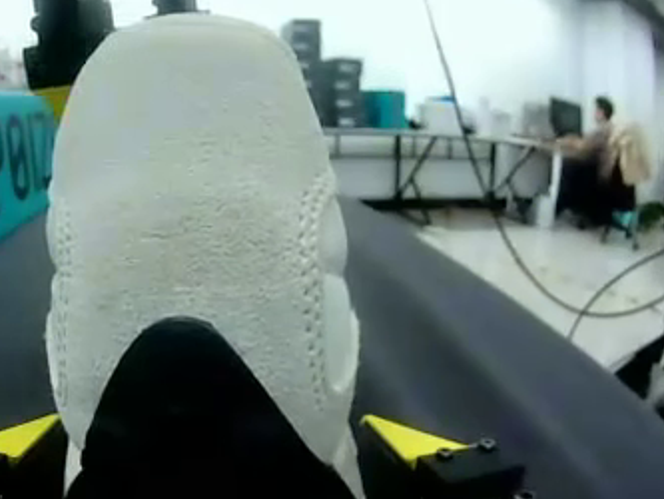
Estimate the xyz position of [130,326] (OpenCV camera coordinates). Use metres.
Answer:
(-0.037, 0.014, 0.070)

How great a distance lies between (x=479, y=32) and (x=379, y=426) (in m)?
4.033

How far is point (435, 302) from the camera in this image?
24.7 cm

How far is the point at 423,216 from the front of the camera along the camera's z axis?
3439 millimetres

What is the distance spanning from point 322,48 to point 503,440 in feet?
10.232

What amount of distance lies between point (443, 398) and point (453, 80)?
11.902 feet

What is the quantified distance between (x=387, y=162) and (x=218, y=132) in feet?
11.588

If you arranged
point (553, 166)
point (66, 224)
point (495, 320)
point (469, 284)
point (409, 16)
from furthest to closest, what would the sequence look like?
point (553, 166), point (409, 16), point (469, 284), point (495, 320), point (66, 224)

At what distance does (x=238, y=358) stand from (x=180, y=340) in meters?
0.011

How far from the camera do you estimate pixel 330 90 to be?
2740mm

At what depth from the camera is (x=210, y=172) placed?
7.5cm

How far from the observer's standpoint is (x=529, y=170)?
376.9 centimetres

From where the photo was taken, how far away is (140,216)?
7.2 cm

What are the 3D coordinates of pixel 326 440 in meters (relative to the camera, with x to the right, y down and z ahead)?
(0.000, 0.038, 0.080)

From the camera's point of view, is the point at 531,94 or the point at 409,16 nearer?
the point at 409,16

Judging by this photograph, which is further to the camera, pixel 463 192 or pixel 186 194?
pixel 463 192

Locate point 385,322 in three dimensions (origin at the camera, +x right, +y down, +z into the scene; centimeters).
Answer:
(2.9, 3.8, 22.0)

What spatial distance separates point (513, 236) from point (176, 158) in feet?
11.131

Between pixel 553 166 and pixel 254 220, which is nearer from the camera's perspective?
pixel 254 220

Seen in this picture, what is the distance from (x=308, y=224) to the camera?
81 mm

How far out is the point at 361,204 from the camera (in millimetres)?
485

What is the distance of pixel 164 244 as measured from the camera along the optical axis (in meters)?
0.072

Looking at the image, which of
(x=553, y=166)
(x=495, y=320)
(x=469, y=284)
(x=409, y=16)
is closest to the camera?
(x=495, y=320)
